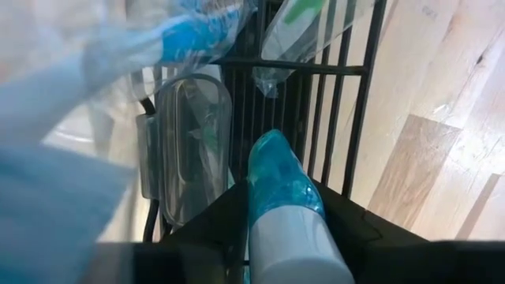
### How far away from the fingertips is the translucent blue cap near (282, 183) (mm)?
28

